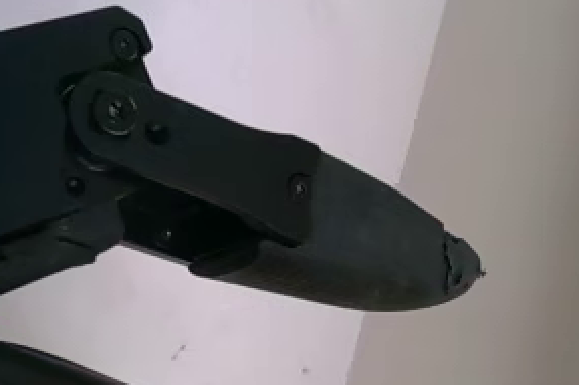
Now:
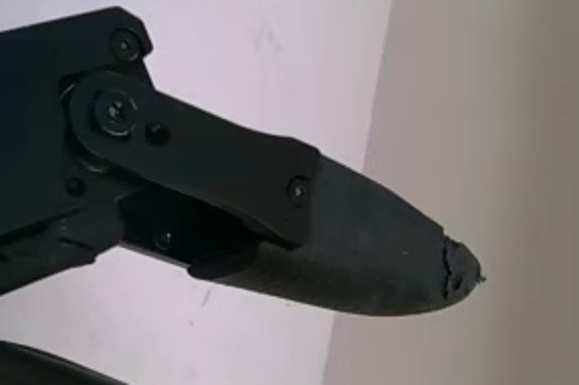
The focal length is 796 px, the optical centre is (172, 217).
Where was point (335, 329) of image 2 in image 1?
hidden
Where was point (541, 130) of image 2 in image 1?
out of view
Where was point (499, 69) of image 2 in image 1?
[558, 44]
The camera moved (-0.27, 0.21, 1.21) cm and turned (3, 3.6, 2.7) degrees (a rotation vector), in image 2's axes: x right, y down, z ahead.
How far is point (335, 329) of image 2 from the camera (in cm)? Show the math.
Same point in image 1: hidden, so can't triangulate
Depth ≈ 55.2 cm
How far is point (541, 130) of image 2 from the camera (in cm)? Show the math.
Same point in image 1: out of view, so can't triangulate
Depth ≈ 54.0 cm
